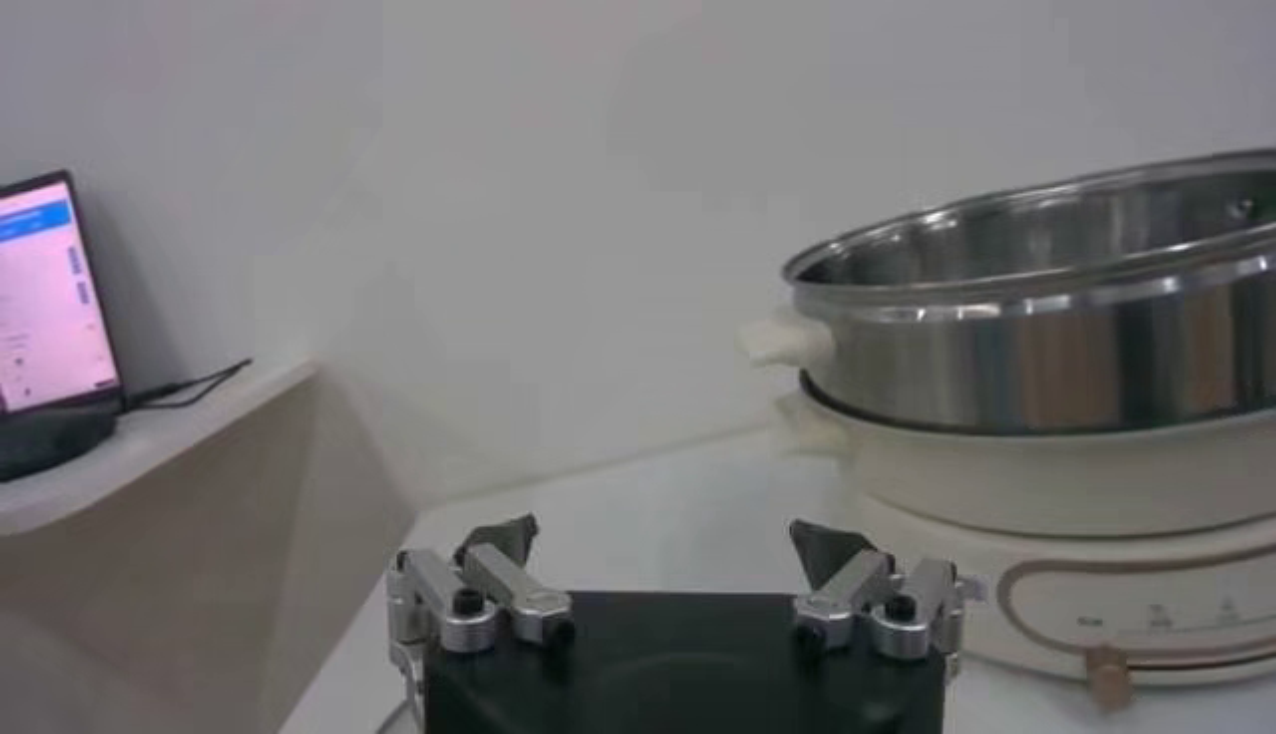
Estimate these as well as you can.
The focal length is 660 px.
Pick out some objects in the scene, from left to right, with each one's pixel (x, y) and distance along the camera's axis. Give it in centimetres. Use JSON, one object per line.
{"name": "laptop", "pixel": [56, 354], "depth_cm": 69.0}
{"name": "white electric cooker", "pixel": [1063, 395], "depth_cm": 28.3}
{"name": "stainless steel steamer pot", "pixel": [1131, 298], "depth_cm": 26.3}

